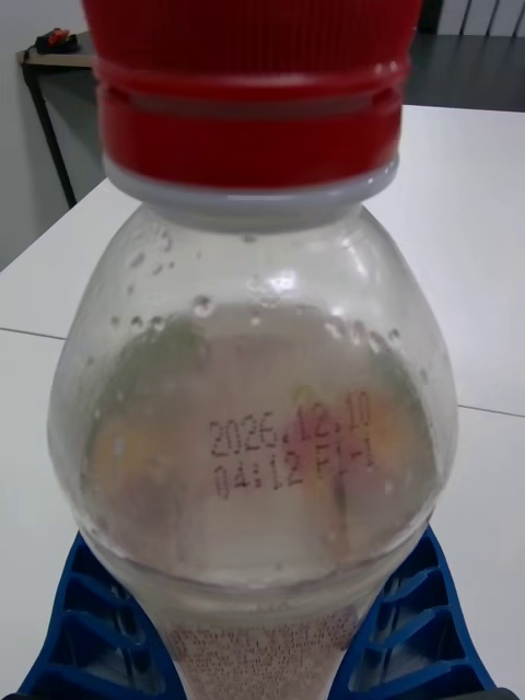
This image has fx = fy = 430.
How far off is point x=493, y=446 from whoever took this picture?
23.7 centimeters
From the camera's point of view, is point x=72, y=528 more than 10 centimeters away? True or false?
true
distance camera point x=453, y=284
34.6 centimeters
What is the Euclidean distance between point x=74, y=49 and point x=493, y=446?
170.7 centimeters
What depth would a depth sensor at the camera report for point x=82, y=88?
164.0 centimeters
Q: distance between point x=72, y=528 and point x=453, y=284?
31.6 centimeters
